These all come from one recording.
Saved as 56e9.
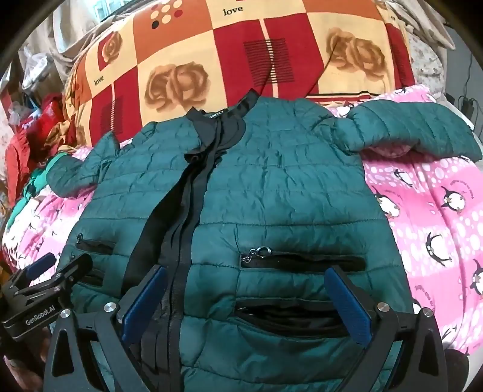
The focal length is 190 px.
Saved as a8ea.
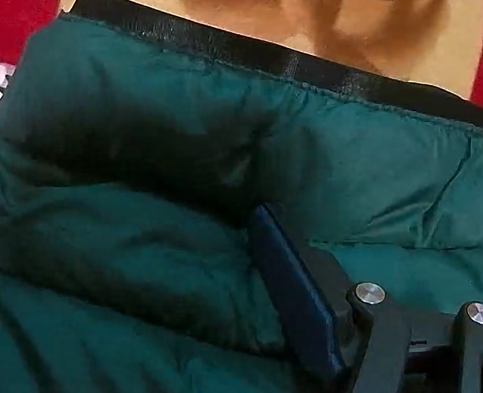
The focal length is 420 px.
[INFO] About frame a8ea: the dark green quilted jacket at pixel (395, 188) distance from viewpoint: 13.3 cm
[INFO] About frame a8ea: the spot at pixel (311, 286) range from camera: 9.3 cm
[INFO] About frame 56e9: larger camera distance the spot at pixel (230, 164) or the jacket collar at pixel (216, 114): the jacket collar at pixel (216, 114)
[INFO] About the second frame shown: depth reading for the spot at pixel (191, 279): 11.1 cm
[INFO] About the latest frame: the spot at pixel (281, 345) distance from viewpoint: 10.9 cm
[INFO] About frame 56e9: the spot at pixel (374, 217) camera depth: 15.6 cm
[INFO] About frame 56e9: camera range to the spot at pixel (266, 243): 16.3 cm
